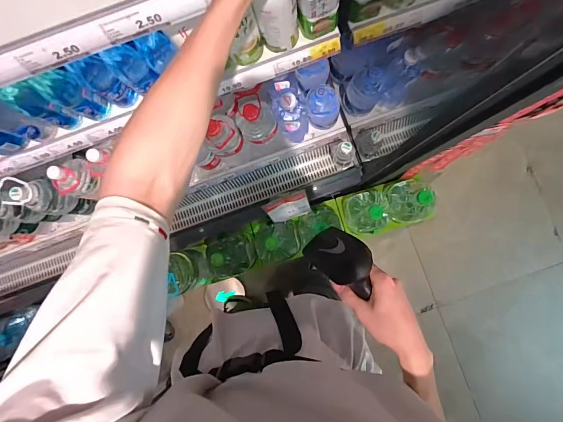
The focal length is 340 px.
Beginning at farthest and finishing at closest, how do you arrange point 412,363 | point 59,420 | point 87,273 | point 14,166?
1. point 14,166
2. point 412,363
3. point 87,273
4. point 59,420

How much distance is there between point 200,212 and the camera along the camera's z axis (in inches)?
48.18

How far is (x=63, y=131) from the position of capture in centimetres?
79.0

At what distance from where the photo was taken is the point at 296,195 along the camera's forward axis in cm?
110.6

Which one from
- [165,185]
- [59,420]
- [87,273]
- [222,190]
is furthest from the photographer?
[222,190]

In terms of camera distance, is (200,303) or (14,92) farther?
(200,303)

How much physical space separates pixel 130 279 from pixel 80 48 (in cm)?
40.5

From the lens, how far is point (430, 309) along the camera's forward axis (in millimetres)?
1460

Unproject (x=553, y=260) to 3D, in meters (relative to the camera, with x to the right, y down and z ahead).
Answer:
(1.192, 0.216, 1.437)

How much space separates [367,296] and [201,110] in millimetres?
318

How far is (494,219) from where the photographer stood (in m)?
1.551

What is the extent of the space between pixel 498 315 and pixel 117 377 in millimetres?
1961

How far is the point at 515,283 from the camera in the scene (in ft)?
5.256

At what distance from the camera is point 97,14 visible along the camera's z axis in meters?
0.470

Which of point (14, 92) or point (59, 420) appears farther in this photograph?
point (14, 92)

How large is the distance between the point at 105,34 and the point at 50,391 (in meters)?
0.456

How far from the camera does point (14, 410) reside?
0.208 m

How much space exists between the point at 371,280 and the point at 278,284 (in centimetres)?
95.2

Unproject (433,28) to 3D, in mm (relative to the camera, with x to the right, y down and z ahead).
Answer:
(383, -461, 828)

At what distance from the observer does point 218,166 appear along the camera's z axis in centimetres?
113.6

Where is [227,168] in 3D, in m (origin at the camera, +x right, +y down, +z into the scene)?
(-0.176, -0.141, 1.139)

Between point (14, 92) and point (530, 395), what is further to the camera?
point (530, 395)

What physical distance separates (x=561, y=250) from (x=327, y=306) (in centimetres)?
131.8
